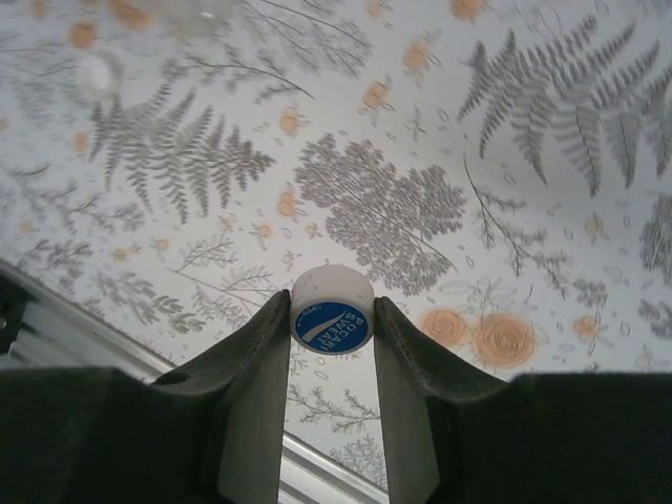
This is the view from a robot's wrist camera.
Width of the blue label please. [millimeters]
approximately 24 mm

